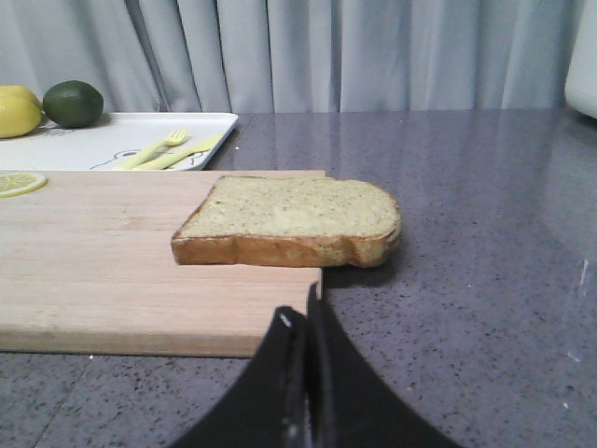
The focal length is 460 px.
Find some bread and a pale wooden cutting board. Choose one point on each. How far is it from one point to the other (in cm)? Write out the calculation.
Bread: at (292, 221), depth ≈ 29.7 cm
Pale wooden cutting board: at (112, 261), depth ≈ 29.3 cm
Difference in the image plane ≈ 11.7 cm
Depth difference = 29.7 − 29.3 = 0.4 cm
Straight-line distance = √(difference in the image plane² + depth difference²) = √(11.7² + 0.4²) = 11.7 cm
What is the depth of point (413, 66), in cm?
72.4
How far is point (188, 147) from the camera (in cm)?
55.8
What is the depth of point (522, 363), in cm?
22.5
